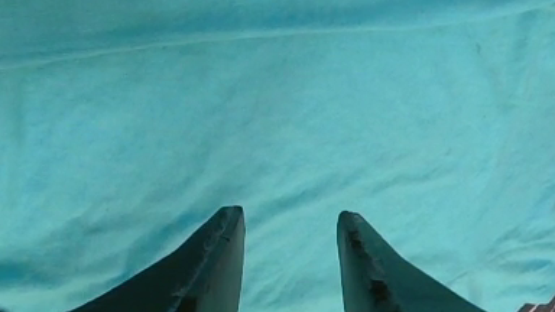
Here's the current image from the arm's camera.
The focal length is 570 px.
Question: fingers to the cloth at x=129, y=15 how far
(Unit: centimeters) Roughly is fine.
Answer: ~8 cm

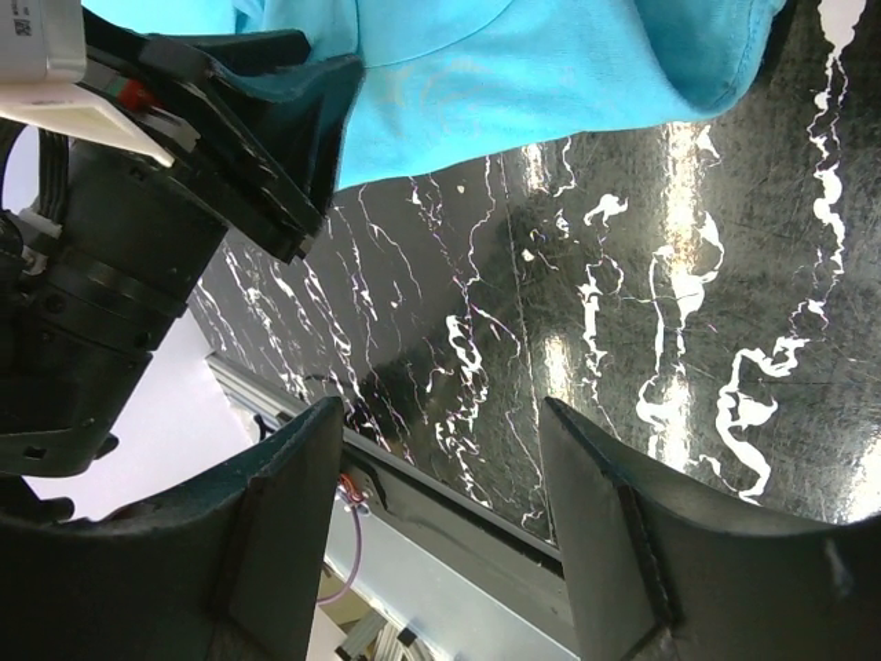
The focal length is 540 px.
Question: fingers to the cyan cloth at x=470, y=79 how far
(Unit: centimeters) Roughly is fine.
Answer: ~14 cm

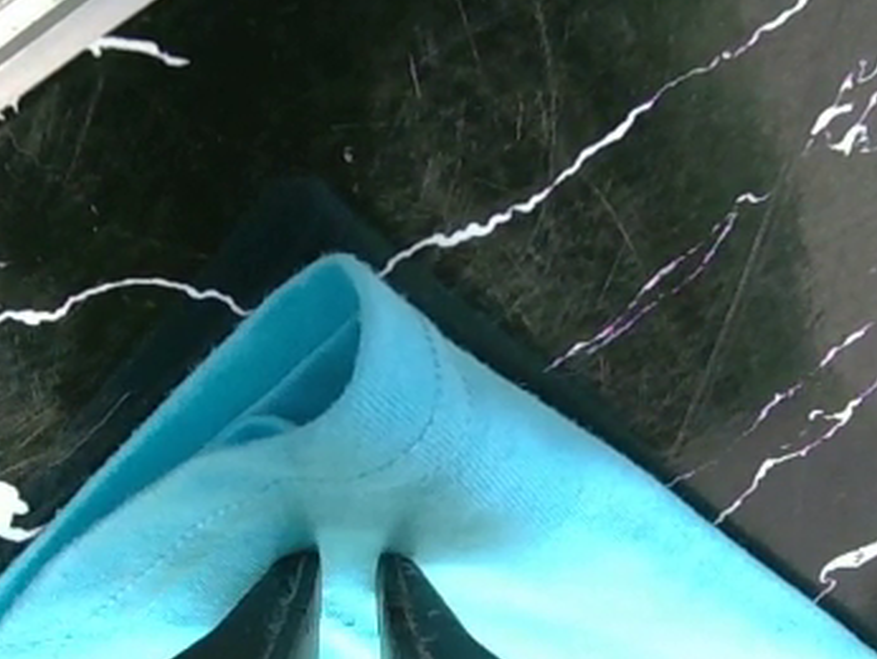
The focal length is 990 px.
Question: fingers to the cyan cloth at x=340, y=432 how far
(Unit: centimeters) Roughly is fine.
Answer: ~3 cm

